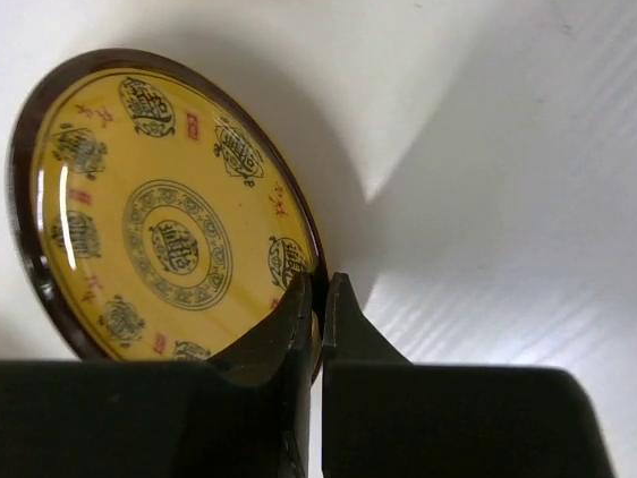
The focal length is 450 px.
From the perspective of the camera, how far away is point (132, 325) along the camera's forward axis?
198 mm

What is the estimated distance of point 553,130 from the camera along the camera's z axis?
12.3 centimetres

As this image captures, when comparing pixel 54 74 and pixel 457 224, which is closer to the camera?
pixel 457 224

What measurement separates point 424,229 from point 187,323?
10.5 centimetres

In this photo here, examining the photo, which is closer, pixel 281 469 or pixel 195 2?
pixel 281 469

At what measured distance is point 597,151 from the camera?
120mm

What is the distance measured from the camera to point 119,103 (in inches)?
6.25

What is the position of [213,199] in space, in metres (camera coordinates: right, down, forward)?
(-0.038, -0.014, 0.164)

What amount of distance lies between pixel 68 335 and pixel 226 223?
97mm

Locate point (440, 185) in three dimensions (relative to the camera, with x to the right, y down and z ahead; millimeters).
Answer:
(39, -17, 140)

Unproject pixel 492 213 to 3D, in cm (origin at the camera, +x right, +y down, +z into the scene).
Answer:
(5.5, -0.8, 13.7)

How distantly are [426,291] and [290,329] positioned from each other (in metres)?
0.07

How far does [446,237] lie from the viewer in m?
0.14

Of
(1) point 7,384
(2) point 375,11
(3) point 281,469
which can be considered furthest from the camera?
(2) point 375,11

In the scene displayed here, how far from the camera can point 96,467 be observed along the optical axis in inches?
1.19

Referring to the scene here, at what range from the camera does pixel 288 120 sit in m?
0.15

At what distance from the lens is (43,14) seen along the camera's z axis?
17.4cm

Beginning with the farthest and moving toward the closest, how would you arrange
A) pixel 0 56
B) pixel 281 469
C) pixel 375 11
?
pixel 0 56, pixel 375 11, pixel 281 469

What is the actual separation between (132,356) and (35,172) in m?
0.09

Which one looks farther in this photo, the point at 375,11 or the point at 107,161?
the point at 107,161

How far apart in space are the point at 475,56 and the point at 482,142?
25 millimetres

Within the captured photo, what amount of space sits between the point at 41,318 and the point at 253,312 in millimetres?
134

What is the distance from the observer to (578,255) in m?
0.13
